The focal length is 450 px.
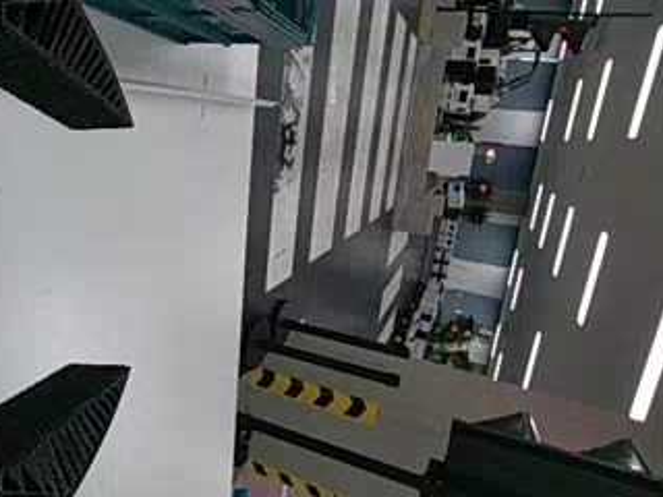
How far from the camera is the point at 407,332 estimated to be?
9.593 metres

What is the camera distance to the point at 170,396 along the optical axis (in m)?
0.611

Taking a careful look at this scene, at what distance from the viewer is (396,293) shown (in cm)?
888.6

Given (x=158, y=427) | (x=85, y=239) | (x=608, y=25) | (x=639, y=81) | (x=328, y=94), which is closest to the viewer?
(x=85, y=239)

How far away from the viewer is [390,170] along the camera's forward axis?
587.5cm

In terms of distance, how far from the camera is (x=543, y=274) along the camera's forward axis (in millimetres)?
9252

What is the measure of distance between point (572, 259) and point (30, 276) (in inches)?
313.73

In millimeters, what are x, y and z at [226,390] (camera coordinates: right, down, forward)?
(-185, 250, 777)

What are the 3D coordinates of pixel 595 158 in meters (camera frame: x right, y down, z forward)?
(4.041, -1.392, 7.241)

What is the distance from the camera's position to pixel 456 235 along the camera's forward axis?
1480.0 cm

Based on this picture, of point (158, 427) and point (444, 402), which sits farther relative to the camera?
point (444, 402)

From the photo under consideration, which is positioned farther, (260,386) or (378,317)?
(378,317)

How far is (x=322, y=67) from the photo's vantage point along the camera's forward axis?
9.623 feet

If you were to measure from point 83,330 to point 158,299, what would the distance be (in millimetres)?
116

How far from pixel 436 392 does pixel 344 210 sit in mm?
1882

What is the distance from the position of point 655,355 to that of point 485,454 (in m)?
2.971

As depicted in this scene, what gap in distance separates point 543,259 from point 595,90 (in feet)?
10.923

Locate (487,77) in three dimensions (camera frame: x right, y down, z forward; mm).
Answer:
(3001, -3317, 8934)

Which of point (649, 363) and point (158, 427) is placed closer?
point (158, 427)

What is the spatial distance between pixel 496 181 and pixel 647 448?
12.389 meters

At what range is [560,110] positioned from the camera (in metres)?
11.288

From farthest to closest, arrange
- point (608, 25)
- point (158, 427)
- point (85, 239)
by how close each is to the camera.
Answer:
point (608, 25) → point (158, 427) → point (85, 239)

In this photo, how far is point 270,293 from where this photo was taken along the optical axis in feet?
9.379
